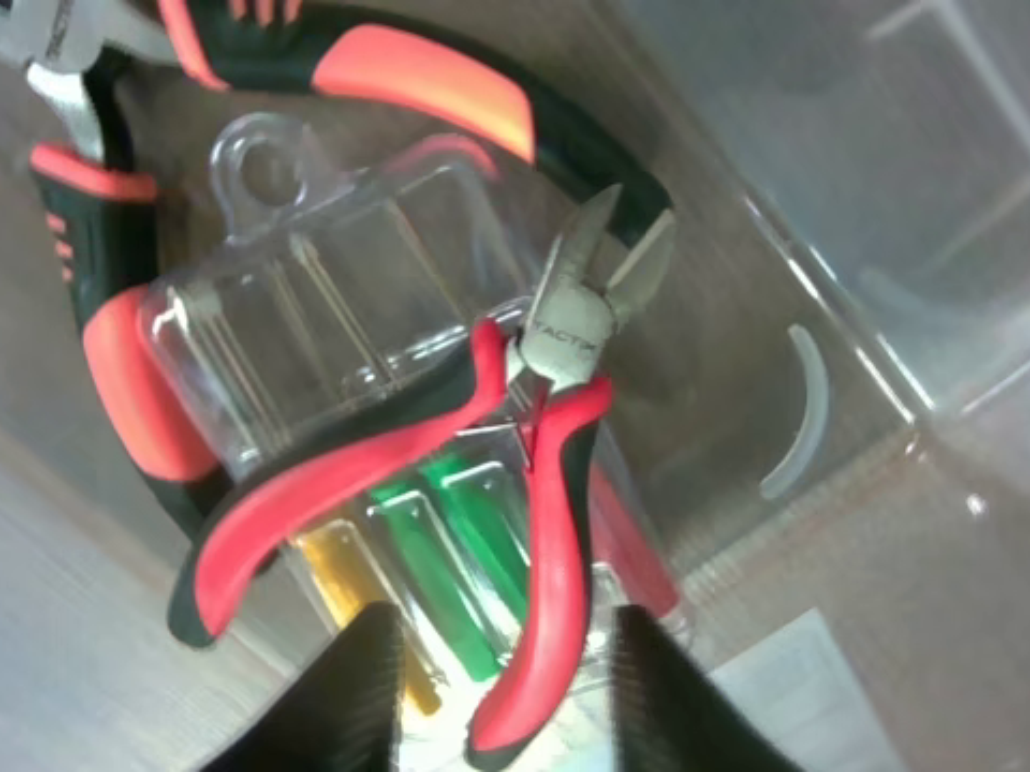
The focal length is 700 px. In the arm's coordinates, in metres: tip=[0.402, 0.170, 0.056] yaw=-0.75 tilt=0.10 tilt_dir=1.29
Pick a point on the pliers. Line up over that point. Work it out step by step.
Pliers: pixel (372, 442)
Going straight down, the gripper lands at: (512, 491)
Error right in the image ≈ -0.021 m
Error up in the image ≈ 0.020 m
Image right, in the arm's axes = (cos(yaw), sin(yaw)) = (cos(-0.75), sin(-0.75)) = (0.732, -0.682)
Image up, in the arm's axes = (-sin(yaw), cos(yaw)) = (0.682, 0.732)
Move = error right × image right + error up × image up = -0.021 × (0.732, -0.682) + 0.020 × (0.682, 0.732) = (-0.002, 0.029) m
Goal = tip + move = (0.402, 0.170) + (-0.002, 0.029) = (0.400, 0.199) m
Distance to move = √((-0.002)² + 0.029²) = 0.029 m
Lined up already (within 0.02 m)? 0.029 ≥ 0.02, so no
